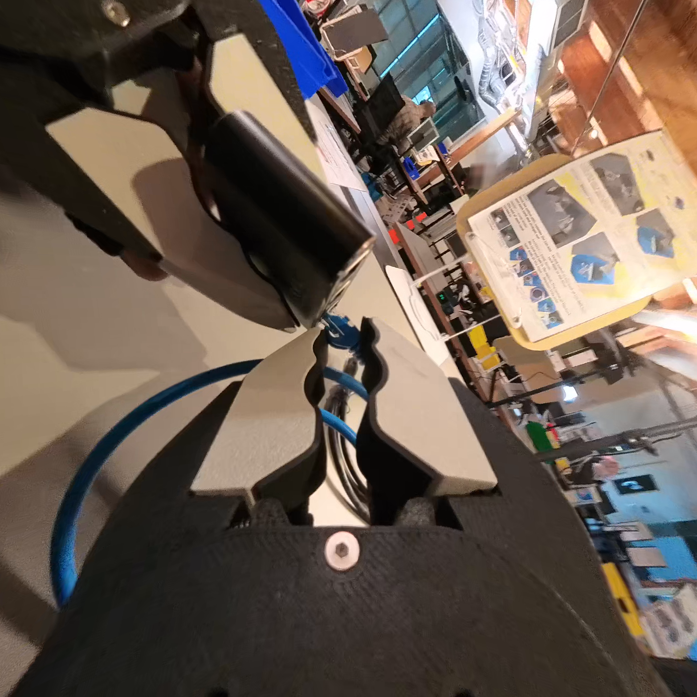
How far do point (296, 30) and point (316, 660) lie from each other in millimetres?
534

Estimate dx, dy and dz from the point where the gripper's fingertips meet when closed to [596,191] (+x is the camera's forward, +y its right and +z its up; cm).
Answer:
(40.2, 46.4, 28.4)

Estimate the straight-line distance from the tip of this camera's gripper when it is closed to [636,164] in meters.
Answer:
0.77

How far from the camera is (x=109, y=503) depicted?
123 mm

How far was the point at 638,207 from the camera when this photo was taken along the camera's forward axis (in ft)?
1.78

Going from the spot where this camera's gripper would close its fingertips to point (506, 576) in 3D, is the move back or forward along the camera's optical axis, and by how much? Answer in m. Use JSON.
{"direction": "back", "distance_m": 0.098}

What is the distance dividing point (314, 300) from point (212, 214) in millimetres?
47

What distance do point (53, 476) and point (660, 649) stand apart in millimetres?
3274

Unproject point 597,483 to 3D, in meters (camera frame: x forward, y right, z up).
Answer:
(3.258, 2.777, -1.503)

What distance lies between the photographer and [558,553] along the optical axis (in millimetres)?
53

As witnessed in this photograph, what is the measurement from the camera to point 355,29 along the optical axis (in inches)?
89.91

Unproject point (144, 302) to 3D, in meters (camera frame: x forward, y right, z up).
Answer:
(0.172, -0.120, 0.027)

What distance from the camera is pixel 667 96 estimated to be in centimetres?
307.4

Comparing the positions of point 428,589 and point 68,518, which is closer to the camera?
point 428,589

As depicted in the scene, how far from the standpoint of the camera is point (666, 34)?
9.921 feet

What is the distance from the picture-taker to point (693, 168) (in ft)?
10.01

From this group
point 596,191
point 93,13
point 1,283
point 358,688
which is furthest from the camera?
point 596,191

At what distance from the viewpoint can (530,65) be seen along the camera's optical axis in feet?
13.15

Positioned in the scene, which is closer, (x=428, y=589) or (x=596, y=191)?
(x=428, y=589)

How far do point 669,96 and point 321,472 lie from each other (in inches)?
206.15

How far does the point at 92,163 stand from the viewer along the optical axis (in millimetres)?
84

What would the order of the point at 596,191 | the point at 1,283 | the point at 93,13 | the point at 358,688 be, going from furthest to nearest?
the point at 596,191, the point at 1,283, the point at 93,13, the point at 358,688

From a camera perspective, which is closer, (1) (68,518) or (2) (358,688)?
(2) (358,688)

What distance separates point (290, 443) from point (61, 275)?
158mm

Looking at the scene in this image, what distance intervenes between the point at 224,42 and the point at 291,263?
79 mm

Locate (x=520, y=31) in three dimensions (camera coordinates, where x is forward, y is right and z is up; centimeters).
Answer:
(468.6, 275.5, 508.7)

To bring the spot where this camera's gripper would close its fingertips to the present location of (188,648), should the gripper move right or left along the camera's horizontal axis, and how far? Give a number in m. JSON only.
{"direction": "left", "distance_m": 0.021}
